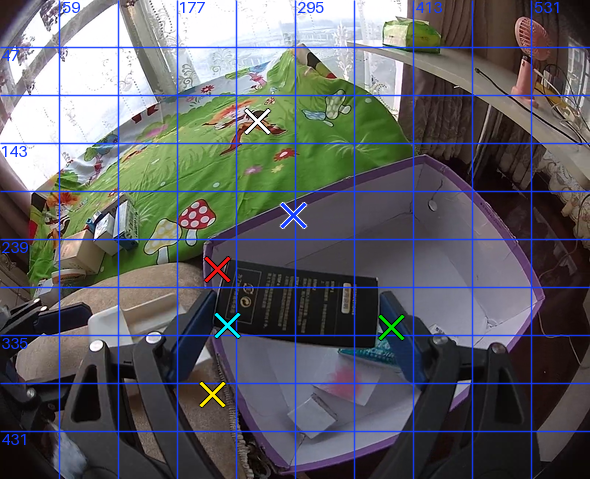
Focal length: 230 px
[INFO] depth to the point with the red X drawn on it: 23 cm.
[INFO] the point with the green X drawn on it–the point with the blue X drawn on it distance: 18 cm.
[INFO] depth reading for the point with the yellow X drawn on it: 13 cm.
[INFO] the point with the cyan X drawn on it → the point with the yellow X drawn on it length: 9 cm.
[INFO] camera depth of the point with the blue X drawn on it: 25 cm.
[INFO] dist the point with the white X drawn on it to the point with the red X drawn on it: 31 cm.
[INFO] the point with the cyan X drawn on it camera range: 10 cm.
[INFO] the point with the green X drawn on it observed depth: 9 cm.
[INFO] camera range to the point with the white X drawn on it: 41 cm.
